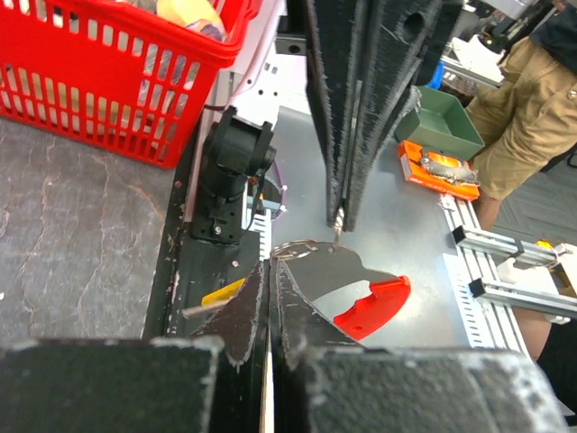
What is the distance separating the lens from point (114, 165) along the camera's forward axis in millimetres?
547

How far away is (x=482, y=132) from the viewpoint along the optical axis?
1.451 meters

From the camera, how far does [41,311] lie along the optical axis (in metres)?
0.404

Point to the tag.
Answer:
[224, 291]

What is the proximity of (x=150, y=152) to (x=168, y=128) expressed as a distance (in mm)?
69

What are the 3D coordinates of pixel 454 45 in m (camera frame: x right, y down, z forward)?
(0.528, -0.544, 1.251)

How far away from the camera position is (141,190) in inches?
21.35

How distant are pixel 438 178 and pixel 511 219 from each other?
6.302 ft

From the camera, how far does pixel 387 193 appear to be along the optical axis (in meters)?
0.759

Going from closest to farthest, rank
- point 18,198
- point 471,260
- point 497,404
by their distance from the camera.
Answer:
point 497,404 → point 18,198 → point 471,260

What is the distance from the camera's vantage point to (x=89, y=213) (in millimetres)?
491

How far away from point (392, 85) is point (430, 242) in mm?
638

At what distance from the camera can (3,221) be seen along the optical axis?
44.1 cm

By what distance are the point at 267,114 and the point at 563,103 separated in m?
1.144

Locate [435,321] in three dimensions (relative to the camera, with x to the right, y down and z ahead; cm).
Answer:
(23.1, 16.6, 62.2)

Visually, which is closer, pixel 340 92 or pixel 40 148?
pixel 340 92

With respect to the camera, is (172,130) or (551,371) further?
(551,371)

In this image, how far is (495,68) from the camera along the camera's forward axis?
1269 mm
